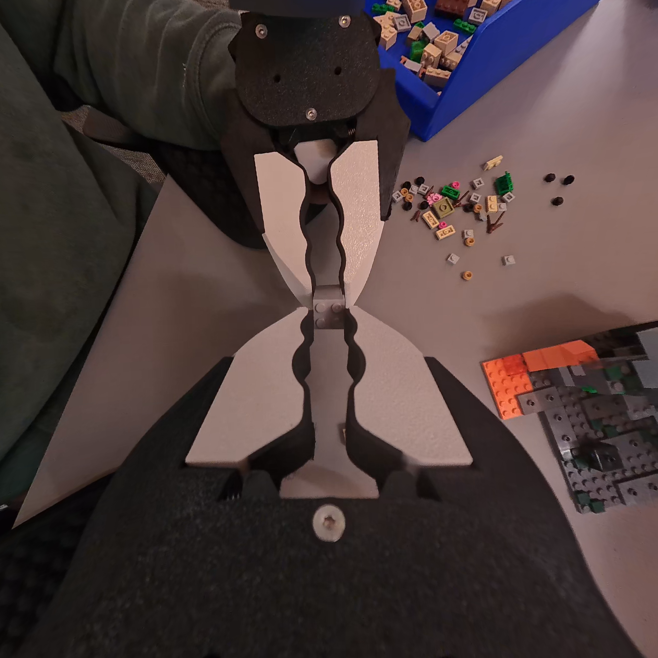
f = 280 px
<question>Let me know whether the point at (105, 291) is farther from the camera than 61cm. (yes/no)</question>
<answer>No</answer>
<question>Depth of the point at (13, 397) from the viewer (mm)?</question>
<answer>Approx. 214mm</answer>
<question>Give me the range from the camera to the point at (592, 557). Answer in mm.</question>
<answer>Approx. 210mm</answer>
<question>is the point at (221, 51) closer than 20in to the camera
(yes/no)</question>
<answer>Yes</answer>
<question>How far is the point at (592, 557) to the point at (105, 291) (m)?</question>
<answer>Approx. 0.453m</answer>
